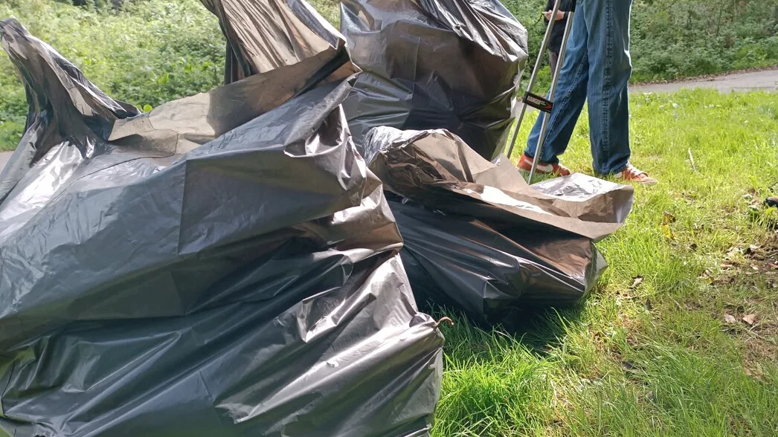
The distance between the lens and the litter picker tool at (540, 58) is 3.28 m.
Looking through the camera, the point at (222, 119) is about 1.81 m away.
Relative to the point at (316, 360), the point at (591, 427) is further back by 0.36 m.
The distance of the litter picker tool at (540, 58) from the black garbage bag at (492, 227) is about 1.25 m.
The range from the camera to the black garbage bag at (492, 227) is 2.26 m.
The z-distance from the camera to the point at (427, 206) is 2.27 m.
